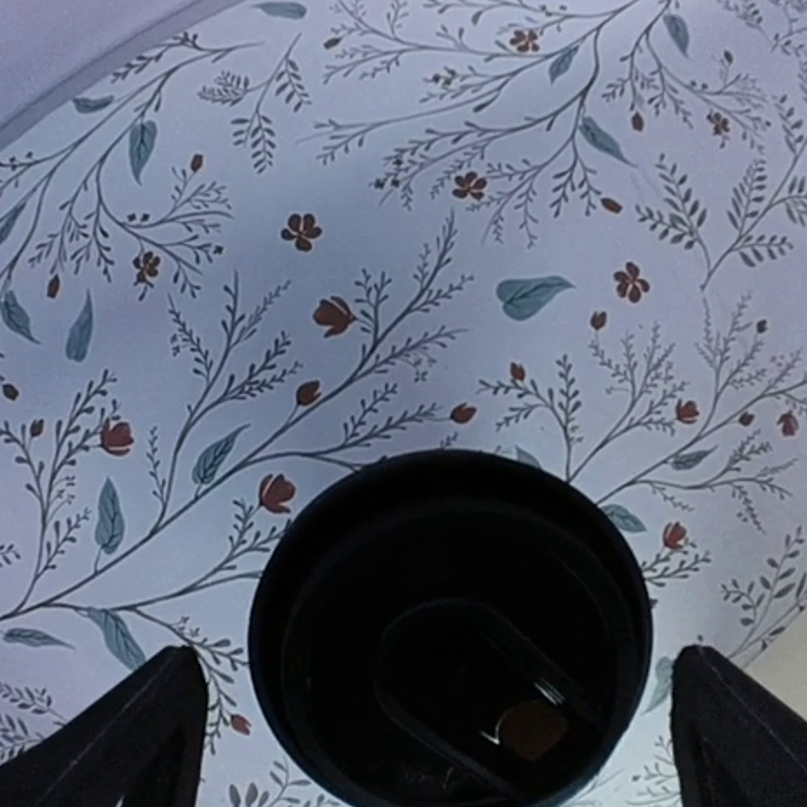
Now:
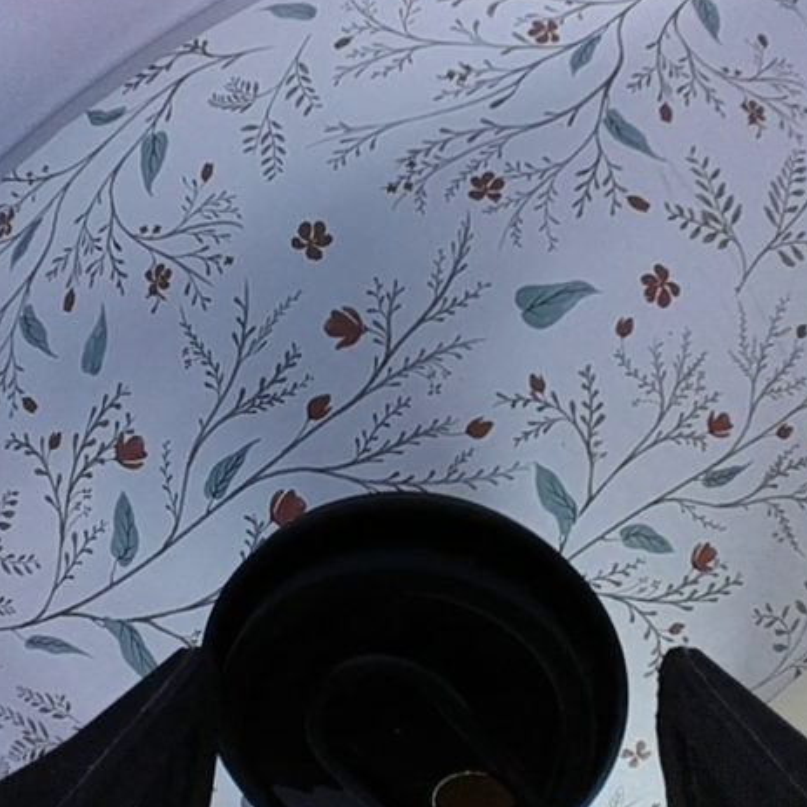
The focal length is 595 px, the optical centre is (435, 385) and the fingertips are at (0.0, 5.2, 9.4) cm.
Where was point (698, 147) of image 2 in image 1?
[666, 154]
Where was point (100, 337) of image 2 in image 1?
[85, 323]
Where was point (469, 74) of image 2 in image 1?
[454, 78]
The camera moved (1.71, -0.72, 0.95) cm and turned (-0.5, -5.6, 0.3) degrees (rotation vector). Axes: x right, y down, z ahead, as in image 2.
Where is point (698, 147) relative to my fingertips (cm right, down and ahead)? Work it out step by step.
Same point in image 1: (666, 154)
Lens distortion: too large to triangulate
Estimated depth ≈ 23.2 cm
Right of the camera ≈ 11.6 cm
Down from the camera ≈ -10.5 cm
Offset = (right, down, depth) - fingertips = (11.6, -10.5, 23.2) - (0.0, 5.2, 9.4) = (11.6, -15.7, 13.8) cm
Would the fingertips close on that exact spot? no
